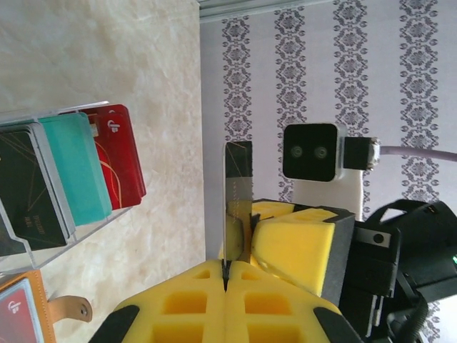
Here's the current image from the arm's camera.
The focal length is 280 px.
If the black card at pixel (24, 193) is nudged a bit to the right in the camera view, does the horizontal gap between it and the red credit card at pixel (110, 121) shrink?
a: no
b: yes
b: yes

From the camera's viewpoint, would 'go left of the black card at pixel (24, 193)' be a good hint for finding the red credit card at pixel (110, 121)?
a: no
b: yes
a: no

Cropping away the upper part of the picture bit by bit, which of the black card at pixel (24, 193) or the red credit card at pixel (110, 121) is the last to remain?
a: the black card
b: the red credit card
a: the black card

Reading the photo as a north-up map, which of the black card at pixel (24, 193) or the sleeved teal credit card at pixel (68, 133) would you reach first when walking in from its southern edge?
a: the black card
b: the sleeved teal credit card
a: the black card

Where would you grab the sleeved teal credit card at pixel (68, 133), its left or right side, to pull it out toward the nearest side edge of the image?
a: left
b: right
a: left

